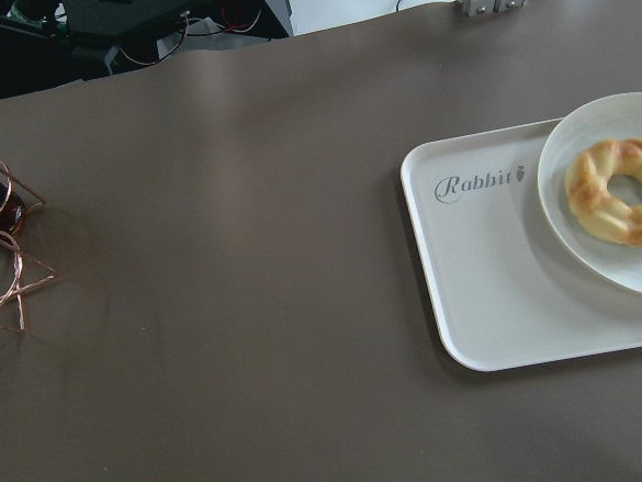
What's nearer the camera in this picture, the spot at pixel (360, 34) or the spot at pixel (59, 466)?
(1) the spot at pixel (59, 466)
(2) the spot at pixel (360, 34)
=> (1)
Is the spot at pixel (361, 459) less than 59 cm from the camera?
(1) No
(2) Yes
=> (2)
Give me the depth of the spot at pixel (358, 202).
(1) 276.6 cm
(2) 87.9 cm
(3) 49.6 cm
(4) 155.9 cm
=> (3)
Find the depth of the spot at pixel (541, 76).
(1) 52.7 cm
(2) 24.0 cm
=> (1)
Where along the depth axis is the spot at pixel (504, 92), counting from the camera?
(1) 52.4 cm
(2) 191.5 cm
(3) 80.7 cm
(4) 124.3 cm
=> (1)
